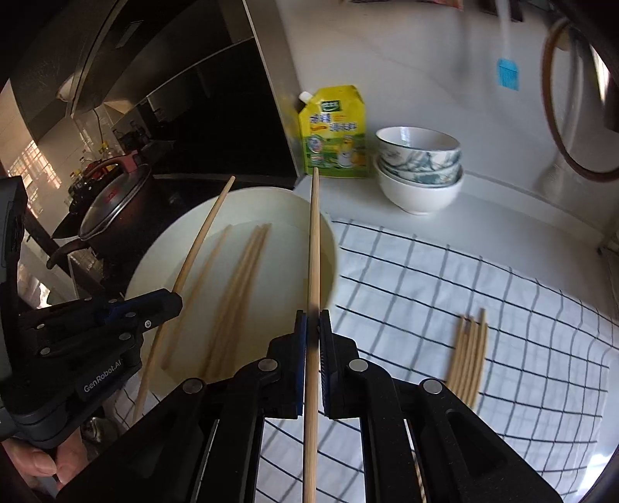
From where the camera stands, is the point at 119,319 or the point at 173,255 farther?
the point at 173,255

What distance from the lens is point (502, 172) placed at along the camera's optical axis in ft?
0.929

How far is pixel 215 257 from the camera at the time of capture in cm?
33.2

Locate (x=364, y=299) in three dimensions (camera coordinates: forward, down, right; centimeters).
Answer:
(27.5, 4.2, 6.3)

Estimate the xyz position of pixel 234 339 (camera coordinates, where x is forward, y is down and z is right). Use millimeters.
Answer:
(248, 85, -85)

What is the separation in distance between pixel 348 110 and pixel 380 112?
0.056 m

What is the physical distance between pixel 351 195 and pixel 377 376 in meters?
0.364

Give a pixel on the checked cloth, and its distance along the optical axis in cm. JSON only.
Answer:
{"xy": [464, 286], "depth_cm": 24.7}

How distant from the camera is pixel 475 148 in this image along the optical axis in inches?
11.30

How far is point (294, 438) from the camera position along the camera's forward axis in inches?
7.62

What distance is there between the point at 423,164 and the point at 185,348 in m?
0.364

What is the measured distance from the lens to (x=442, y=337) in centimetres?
22.5

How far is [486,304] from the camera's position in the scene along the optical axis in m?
0.229

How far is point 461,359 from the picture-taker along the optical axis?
20.2cm

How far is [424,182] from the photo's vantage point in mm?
263

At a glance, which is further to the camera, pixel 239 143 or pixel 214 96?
pixel 239 143

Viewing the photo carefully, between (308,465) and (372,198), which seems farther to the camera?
(372,198)

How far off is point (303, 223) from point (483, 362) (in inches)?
11.12
